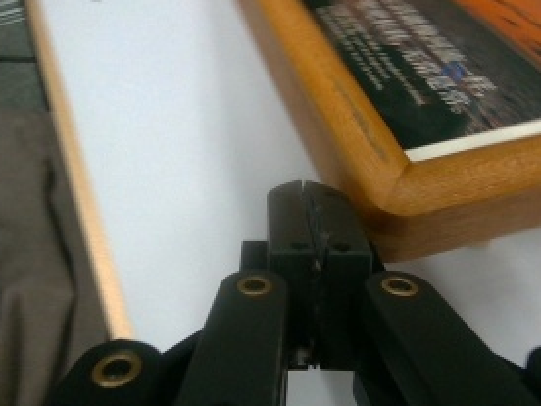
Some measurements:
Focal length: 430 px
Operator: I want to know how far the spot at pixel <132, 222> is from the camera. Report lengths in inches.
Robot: 6 inches.
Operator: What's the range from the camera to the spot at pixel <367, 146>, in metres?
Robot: Maybe 0.09 metres.
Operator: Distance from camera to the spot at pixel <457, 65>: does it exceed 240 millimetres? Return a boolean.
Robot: False
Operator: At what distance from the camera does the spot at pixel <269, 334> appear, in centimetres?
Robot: The depth is 6 centimetres.
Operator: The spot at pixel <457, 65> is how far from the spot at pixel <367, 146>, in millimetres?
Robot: About 46 millimetres, straight-line.
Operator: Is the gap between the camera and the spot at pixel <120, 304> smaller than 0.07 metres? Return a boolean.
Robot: False
